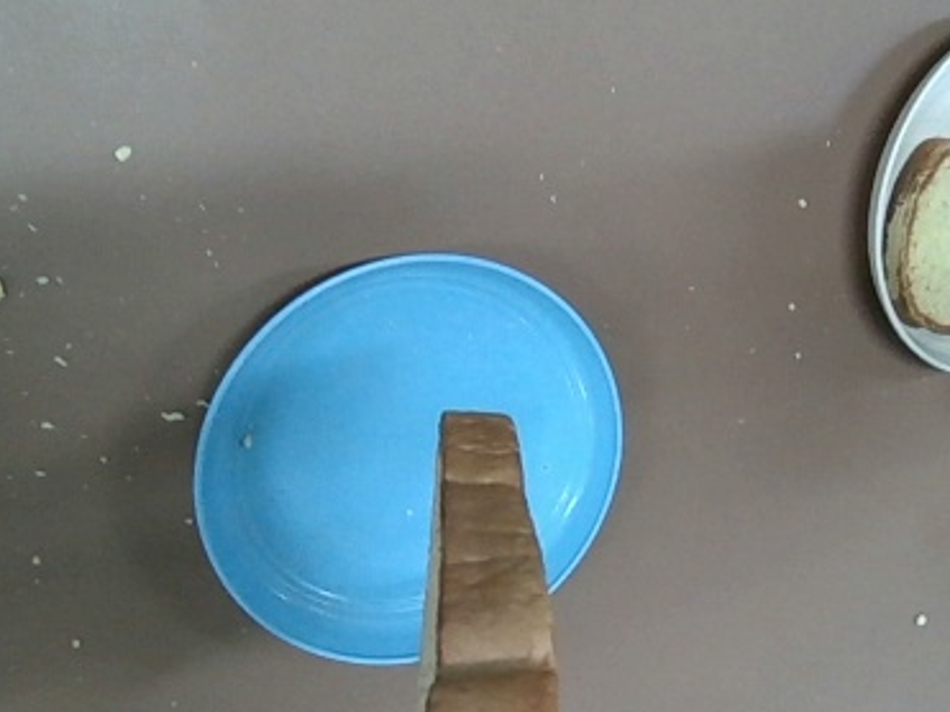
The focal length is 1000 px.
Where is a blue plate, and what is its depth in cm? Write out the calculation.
Pixel: (316, 472)
Opposite edges: (208, 554), (601, 350)
Size in pixels = √((601 - 208)² + (554 - 350)²) = 443 px
Physical size ≈ 19.6 cm
Distance = focal length × physical size / size in pixels = 1000 × 19.6 / 443 = 44.2 cm
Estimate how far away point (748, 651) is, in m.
0.607
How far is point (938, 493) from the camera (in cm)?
62.5
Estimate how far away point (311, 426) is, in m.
0.436
